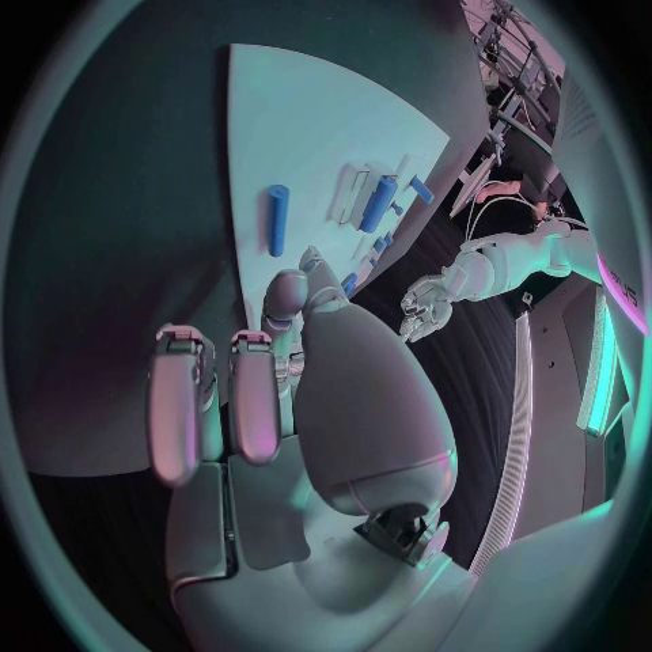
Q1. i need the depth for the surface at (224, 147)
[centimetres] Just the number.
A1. 7.4

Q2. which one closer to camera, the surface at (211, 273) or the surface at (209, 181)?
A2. surface at (209, 181)

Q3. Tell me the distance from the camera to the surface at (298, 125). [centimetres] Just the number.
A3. 9.0

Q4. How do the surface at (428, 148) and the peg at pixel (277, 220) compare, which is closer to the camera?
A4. peg at pixel (277, 220)

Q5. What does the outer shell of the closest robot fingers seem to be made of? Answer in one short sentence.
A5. It seems to be made of smooth, hard plastic or painted metal.

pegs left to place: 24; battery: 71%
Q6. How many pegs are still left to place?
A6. 24 pegs

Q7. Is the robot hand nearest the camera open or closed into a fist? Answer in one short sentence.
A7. The hand is open, with its fingers extended.

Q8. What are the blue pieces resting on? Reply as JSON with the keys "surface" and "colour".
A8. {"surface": "flat board", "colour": "white"}

